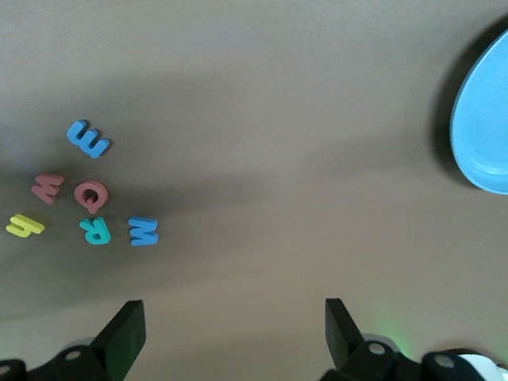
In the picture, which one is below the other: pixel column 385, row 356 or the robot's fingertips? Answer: Pixel column 385, row 356 appears below the robot's fingertips in the picture.
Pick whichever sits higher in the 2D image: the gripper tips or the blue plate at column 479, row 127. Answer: In the 2D image, the blue plate at column 479, row 127 appears higher than the gripper tips.
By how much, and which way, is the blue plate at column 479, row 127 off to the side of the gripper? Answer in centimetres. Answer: It's 25.2 cm right.
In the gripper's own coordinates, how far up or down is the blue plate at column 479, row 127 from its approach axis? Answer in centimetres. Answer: It's 10.9 cm up.
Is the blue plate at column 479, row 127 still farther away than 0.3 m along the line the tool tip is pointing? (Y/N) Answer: N
